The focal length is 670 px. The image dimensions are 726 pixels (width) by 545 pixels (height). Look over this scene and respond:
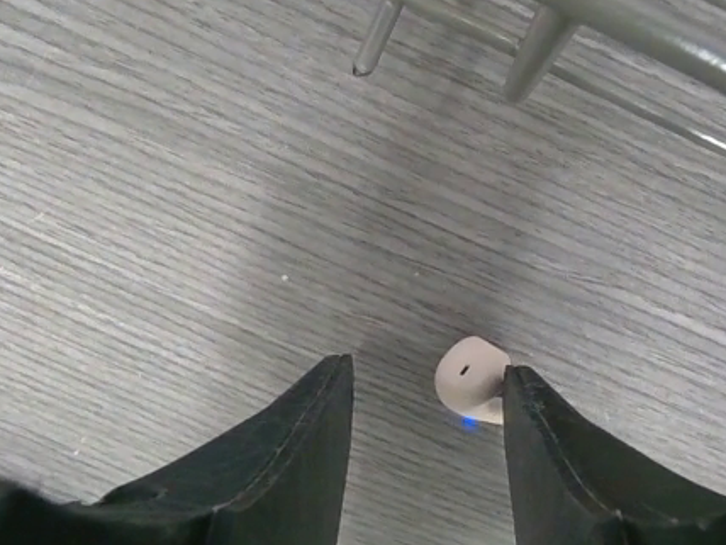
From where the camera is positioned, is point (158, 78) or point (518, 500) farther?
point (158, 78)

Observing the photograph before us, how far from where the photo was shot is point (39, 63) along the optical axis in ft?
0.527

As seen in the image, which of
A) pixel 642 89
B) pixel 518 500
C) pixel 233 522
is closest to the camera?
pixel 233 522

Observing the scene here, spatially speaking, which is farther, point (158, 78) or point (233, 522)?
point (158, 78)

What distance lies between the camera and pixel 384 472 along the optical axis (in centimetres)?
15.8

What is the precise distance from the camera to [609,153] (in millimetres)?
154

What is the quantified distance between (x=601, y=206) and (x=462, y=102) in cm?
4.1

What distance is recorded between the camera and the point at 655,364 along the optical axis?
6.08 inches

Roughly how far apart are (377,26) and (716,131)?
0.278 feet

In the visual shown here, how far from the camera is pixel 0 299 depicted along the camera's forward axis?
16.2 cm

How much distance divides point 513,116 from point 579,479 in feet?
0.326

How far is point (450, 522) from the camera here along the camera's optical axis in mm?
158

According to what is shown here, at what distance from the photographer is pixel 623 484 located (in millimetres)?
76

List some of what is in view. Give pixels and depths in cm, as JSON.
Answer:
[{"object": "white earbud", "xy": [469, 377], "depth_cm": 15.3}]

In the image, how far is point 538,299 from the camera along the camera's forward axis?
0.156m

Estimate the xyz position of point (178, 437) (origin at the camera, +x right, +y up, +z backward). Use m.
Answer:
(-0.043, -0.039, -0.161)

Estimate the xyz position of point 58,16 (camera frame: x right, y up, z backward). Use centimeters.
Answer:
(-6.8, 5.8, -16.0)

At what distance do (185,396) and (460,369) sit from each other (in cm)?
6.5
